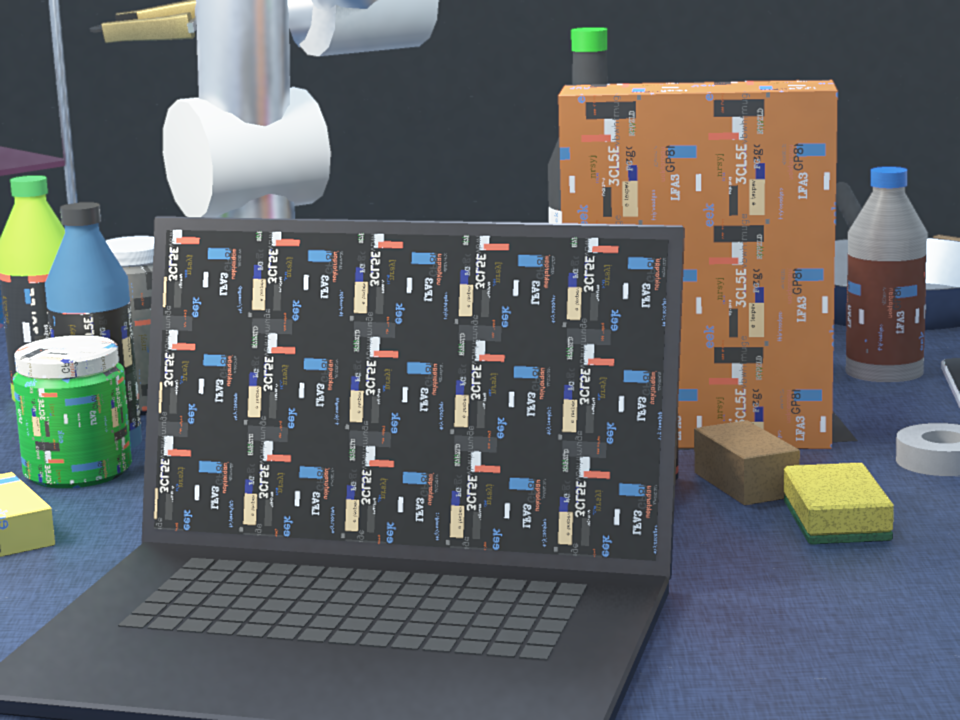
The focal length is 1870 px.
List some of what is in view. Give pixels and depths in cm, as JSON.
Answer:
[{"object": "jar", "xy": [71, 412], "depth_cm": 138.5}]

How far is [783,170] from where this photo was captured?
138.0 cm

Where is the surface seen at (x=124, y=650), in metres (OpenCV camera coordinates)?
(-0.206, 0.168, 1.085)

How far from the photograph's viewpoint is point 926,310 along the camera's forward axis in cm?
174.7

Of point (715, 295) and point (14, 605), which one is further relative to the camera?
point (715, 295)

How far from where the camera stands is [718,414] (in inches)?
56.52

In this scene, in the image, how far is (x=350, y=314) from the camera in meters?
1.222

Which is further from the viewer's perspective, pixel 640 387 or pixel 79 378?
pixel 79 378

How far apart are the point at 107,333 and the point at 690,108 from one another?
0.482 meters

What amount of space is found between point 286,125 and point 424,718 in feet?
2.677

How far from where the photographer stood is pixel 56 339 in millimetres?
1439

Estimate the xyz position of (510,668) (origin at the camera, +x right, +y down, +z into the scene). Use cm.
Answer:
(1.7, 17.2, 104.3)

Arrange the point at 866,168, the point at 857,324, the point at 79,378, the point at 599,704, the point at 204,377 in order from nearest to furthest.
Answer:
1. the point at 599,704
2. the point at 204,377
3. the point at 79,378
4. the point at 857,324
5. the point at 866,168

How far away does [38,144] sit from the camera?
16.646ft

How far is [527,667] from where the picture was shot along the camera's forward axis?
1044mm

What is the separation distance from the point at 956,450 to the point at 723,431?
169 millimetres

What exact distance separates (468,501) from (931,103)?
3.971 meters

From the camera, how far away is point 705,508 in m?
1.316
